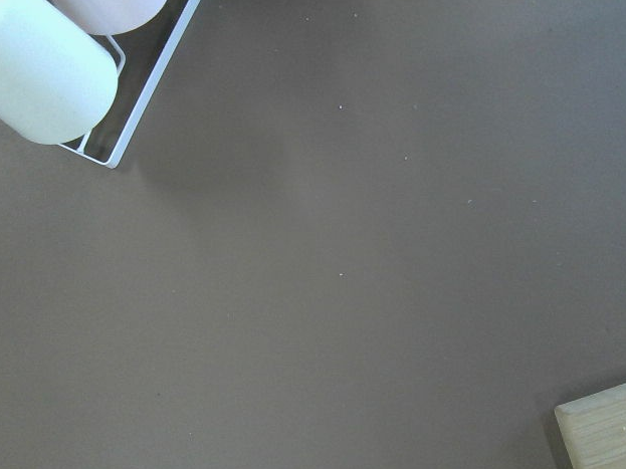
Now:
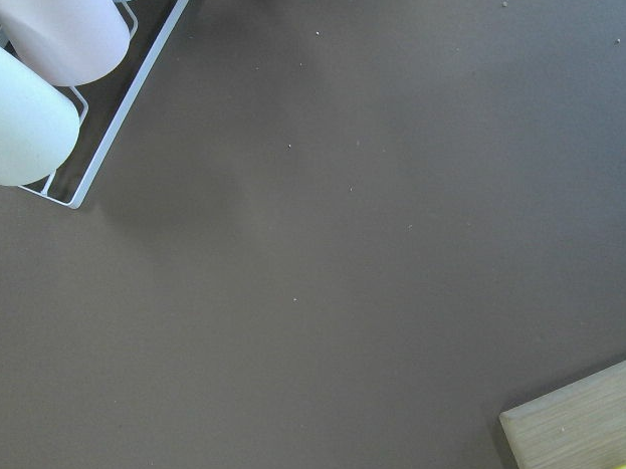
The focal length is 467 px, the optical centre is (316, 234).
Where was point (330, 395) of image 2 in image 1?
[373, 376]
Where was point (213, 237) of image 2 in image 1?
[255, 204]
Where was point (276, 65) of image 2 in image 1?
[329, 16]
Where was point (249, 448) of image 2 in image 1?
[288, 425]
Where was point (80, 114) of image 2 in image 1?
[118, 67]
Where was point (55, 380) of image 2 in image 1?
[93, 345]
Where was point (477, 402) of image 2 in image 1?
[531, 392]
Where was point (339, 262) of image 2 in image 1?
[389, 237]
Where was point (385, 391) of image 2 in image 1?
[432, 375]
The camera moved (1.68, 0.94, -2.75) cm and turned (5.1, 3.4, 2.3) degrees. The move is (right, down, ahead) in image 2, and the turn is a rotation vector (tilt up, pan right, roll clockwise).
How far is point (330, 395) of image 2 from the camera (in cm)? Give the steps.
Same point in image 1: (373, 376)
Lens distortion: small
Without the rotation = (373, 376) rotated by (-5.1, -3.4, -2.3) degrees = (353, 420)
Disparity in y = 420 − 395 = 25 px
Pixels from centre = 420 − 234 = 186 px
Depth = (focal length × move down − pixels from centre × move ahead) ÷ disparity = (467 × 0.94 − 186 × (-2.75)) ÷ 25 = (438.98 − (-511.5)) ÷ 25 = 950.48 ÷ 25 = 38.0 cm
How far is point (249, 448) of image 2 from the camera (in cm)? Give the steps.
Same point in image 1: (288, 425)
Lens distortion: small
Without the rotation = (288, 425) rotated by (-5.1, -3.4, -2.3) degrees = (267, 478)
Disparity in y = 478 − 448 = 30 px
Pixels from centre = 478 − 234 = 244 px
Depth = (focal length × move down − pixels from centre × move ahead) ÷ disparity = (467 × 0.94 − 244 × (-2.75)) ÷ 30 = (438.98 − (-671)) ÷ 30 = 1109.98 ÷ 30 = 37.0 cm
